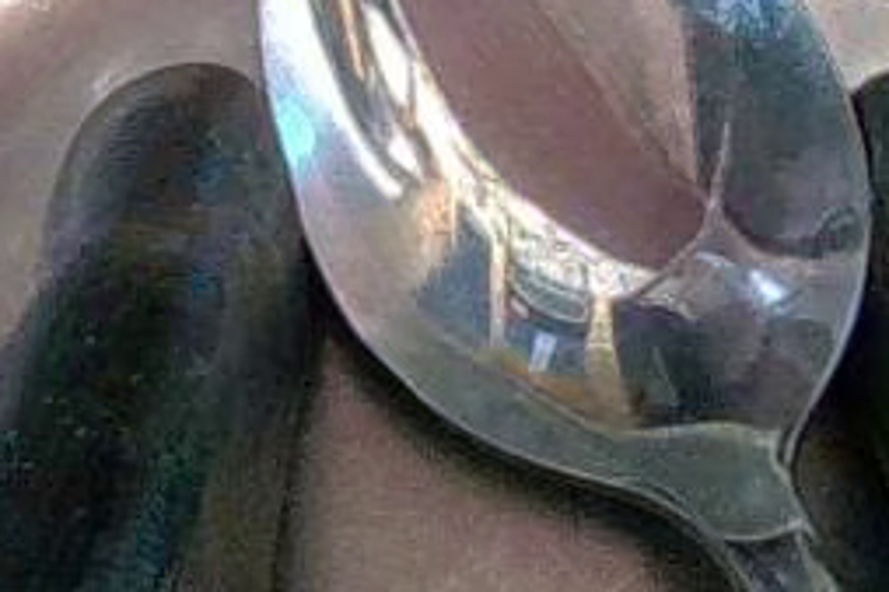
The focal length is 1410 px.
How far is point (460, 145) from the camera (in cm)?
9.9
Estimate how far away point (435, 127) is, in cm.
10.0
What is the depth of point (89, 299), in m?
0.074
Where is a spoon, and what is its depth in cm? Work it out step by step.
Pixel: (579, 166)
Edges: (417, 394), (862, 267)
Size in pixels = √((862 − 417)² + (394 − 267)²) = 463 px
Physical size ≈ 3.0 cm
Distance = focal length × physical size ÷ size in pixels = 1410 × 3.0 ÷ 463 = 9.1 cm
